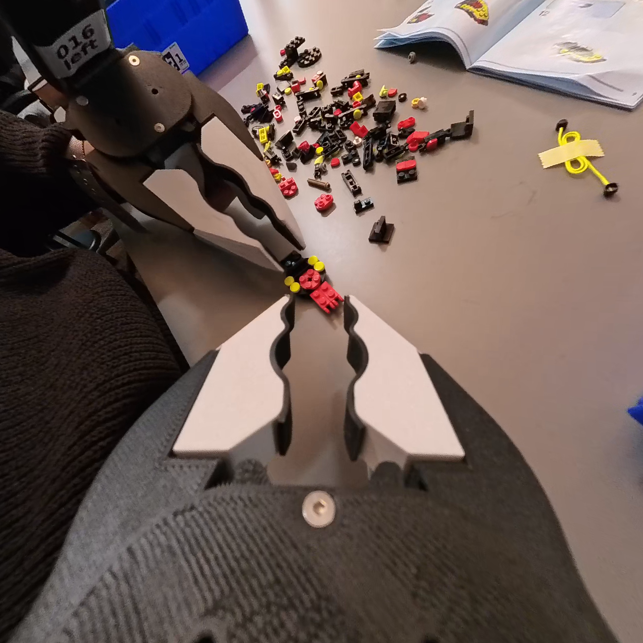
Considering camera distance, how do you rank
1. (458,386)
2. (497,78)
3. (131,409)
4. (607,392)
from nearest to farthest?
(458,386)
(607,392)
(131,409)
(497,78)

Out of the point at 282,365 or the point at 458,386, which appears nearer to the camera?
the point at 458,386

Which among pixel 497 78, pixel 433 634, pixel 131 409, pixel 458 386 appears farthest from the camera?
pixel 497 78

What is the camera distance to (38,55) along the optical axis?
13.3 centimetres

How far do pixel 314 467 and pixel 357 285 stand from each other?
126mm

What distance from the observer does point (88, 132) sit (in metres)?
0.16

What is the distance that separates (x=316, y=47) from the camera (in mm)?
352

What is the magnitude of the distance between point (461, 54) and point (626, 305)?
0.26 meters

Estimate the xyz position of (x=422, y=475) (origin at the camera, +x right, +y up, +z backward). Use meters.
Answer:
(0.022, -0.034, -0.061)

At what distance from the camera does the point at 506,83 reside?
9.21 inches

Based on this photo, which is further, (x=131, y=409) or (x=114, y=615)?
(x=131, y=409)

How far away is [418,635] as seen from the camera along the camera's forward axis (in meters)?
0.04

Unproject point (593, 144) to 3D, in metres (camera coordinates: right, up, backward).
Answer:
(0.187, 0.122, -0.188)

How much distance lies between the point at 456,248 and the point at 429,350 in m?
0.08

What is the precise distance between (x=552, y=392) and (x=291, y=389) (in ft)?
0.49

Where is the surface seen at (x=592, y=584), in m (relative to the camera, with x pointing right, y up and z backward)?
(0.114, -0.111, -0.115)

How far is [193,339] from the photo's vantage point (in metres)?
0.23

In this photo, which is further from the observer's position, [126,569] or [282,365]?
[282,365]

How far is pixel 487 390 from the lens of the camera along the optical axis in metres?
0.15

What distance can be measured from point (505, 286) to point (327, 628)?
0.19 m

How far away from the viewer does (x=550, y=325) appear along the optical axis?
6.15 inches

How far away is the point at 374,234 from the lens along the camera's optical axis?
209 millimetres

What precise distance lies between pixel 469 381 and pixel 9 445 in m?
0.24
